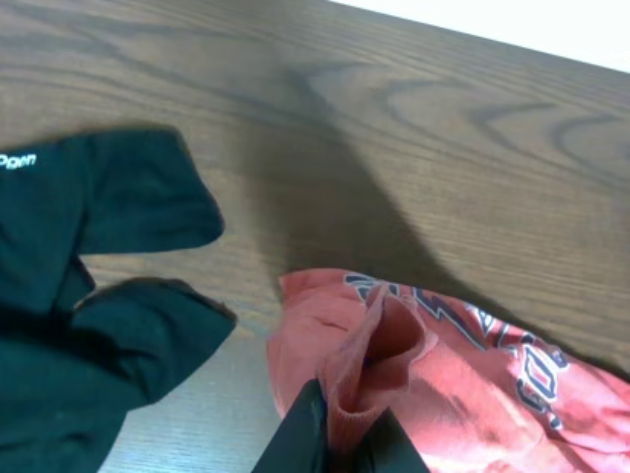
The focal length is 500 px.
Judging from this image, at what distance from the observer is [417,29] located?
1.743 feet

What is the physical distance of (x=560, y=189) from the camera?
51.8 cm

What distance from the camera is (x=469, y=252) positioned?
48.6cm

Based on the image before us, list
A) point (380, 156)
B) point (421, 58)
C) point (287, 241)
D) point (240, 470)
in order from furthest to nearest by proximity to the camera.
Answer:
point (421, 58)
point (380, 156)
point (287, 241)
point (240, 470)

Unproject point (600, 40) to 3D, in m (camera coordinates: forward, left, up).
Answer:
(0.522, -0.315, 0.216)

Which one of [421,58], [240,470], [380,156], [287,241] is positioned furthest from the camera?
[421,58]

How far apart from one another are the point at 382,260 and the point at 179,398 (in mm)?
215

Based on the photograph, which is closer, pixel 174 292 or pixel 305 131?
pixel 174 292

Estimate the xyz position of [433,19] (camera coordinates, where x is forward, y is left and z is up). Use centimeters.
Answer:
(52.8, -13.0, 23.7)

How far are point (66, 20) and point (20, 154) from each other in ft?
0.487

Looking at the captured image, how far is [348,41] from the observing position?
51.4cm

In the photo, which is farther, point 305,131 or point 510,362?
point 305,131

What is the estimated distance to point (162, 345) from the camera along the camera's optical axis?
1.311 ft

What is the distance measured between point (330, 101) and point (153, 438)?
1.128ft

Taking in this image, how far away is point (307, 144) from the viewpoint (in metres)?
0.483

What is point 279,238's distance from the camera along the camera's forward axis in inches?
18.05

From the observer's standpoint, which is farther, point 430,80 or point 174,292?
point 430,80

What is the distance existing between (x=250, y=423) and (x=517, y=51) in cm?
48.2

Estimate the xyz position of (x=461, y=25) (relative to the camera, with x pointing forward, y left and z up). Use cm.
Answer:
(53.2, -16.2, 23.3)

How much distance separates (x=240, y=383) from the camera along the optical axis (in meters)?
0.426

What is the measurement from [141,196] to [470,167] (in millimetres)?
321

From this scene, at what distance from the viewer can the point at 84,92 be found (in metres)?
0.460

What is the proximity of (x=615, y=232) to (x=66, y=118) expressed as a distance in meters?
0.561
